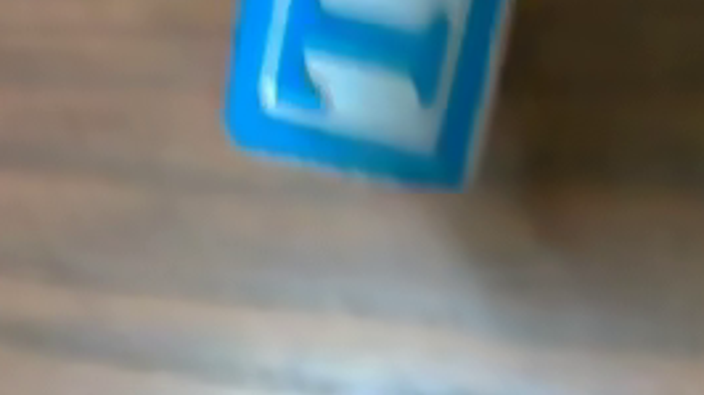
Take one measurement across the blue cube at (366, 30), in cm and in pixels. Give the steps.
Physical size ~ 3.2 cm
Edges: (236, 9), (503, 53)
Size in the image = sqrt((503 - 236)**2 + (53 - 9)**2) = 271 px
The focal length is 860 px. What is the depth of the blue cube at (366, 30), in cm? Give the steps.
Depth = focal length * physical size / size in the image = 860 * 3.2 / 271 = 10.2 cm
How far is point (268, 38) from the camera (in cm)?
10.2
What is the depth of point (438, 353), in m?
0.14
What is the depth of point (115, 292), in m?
0.14
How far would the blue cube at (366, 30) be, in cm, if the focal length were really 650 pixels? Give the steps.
Depth = focal length * physical size / size in the image = 650 * 3.2 / 271 = 7.7 cm
